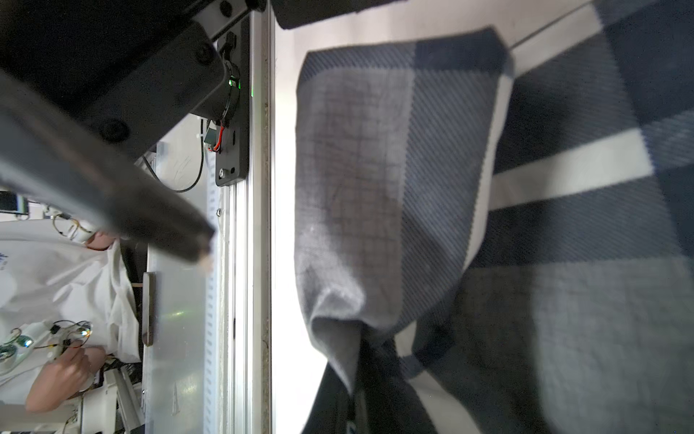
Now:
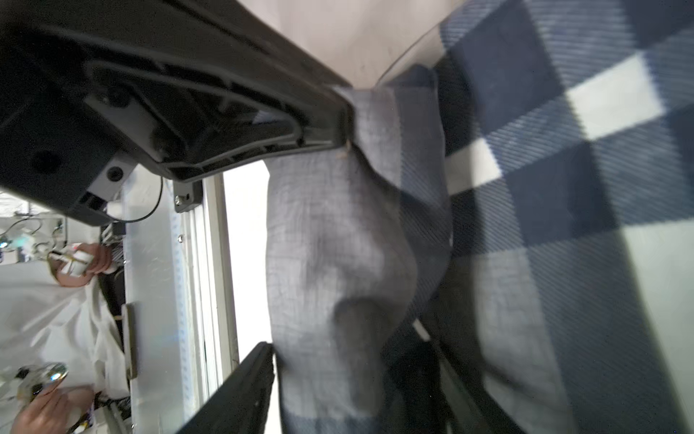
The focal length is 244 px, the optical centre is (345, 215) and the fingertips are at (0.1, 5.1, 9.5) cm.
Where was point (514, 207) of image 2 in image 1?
[667, 209]
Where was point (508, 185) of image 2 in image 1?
[660, 184]
